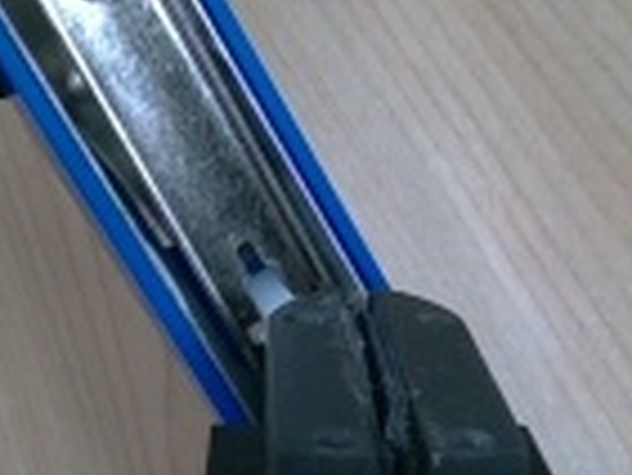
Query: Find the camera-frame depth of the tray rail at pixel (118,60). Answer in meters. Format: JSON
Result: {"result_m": 0.096}
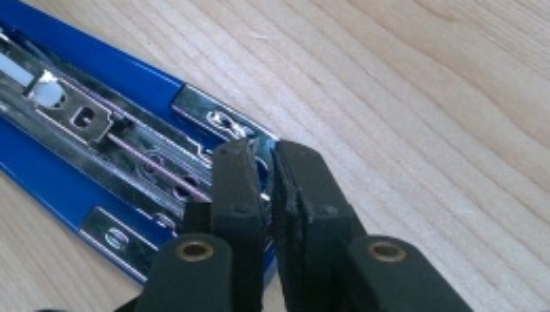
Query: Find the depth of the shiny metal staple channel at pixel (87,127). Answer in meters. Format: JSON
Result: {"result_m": 0.133}
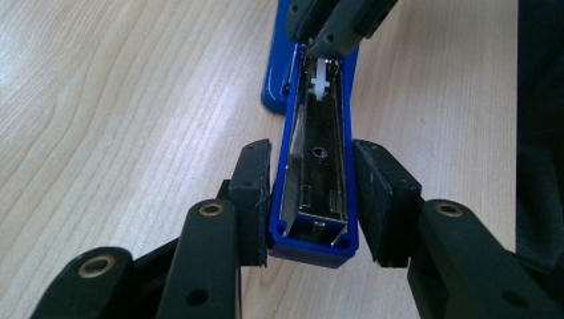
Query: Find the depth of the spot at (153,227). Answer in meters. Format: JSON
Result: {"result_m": 0.134}
